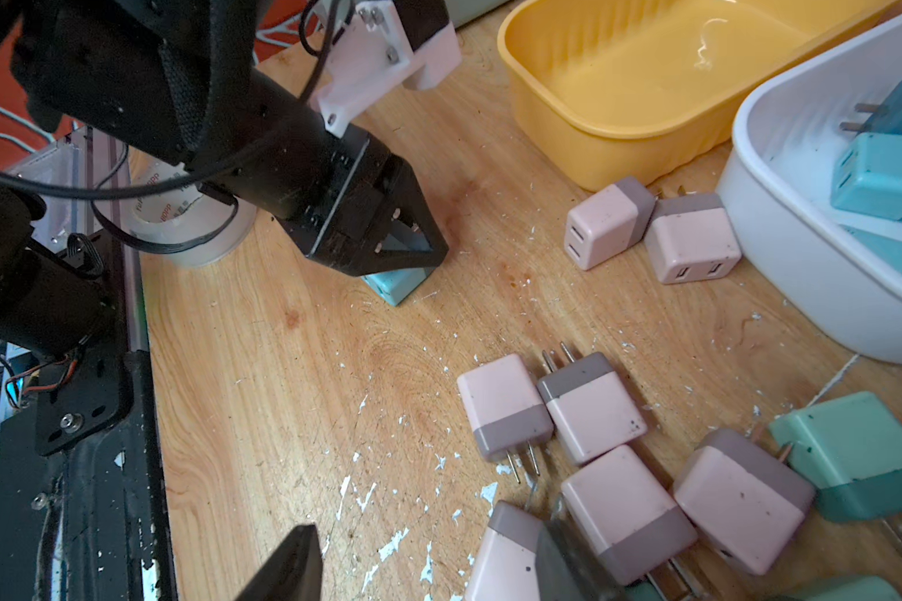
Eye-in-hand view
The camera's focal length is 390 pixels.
Prompt: From the wrist camera view, how far is the white bin at (774, 135) from the fingertips?
Response: Roughly 12.5 inches.

Prompt: From the wrist camera view, how far is the yellow bin at (635, 62) from the fingertips?
Response: Roughly 15.9 inches.

